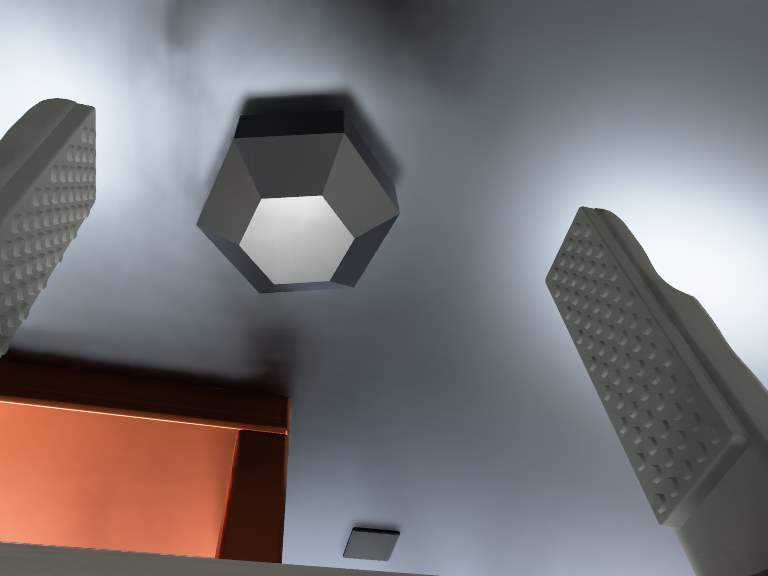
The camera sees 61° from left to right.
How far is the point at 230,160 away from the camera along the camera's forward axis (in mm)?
166

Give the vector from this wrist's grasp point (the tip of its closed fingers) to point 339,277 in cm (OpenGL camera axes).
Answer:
(-0.4, -1.6, -3.6)

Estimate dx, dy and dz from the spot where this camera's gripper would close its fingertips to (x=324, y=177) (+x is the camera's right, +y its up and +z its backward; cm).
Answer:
(-0.6, 0.9, -1.8)

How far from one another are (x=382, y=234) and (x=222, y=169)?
4.6 centimetres

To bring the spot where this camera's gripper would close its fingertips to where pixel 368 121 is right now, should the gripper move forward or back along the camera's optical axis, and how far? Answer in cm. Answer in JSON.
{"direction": "forward", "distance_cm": 3.6}

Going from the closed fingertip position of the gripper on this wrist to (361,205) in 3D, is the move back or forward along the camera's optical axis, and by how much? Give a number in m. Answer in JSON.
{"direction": "forward", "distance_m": 0.026}

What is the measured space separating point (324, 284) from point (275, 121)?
0.046m

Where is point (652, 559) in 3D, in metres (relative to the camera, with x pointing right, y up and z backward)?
(0.133, -0.134, -0.321)

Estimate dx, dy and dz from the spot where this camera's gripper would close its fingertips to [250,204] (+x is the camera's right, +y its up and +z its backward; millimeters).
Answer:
(-25, 2, -19)

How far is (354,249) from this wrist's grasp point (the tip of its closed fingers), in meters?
0.031

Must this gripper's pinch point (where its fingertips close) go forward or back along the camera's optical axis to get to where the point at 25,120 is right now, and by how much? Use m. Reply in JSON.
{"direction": "back", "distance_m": 0.029}

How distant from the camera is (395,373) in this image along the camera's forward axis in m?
0.237

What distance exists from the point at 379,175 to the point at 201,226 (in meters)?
0.051

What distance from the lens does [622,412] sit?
12.0cm

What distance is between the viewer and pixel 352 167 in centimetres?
16.8

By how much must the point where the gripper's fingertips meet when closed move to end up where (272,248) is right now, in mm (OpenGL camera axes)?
(-21, -8, -25)

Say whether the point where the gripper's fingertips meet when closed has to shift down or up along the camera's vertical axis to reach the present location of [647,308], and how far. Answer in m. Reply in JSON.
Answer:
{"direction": "down", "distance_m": 0.022}

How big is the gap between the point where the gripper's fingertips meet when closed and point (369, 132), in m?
0.046

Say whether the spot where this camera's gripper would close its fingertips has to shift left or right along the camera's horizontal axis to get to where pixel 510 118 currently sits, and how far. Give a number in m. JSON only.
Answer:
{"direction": "right", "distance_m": 0.044}

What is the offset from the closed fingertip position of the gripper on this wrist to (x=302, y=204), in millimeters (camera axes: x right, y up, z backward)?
(-12, 2, -18)
